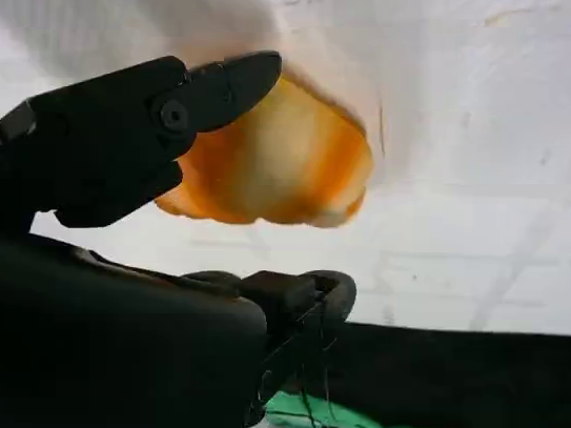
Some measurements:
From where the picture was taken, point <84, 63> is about 17 cm away.
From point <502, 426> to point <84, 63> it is 80 cm.
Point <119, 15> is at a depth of 14 cm.
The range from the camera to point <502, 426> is 69 cm.
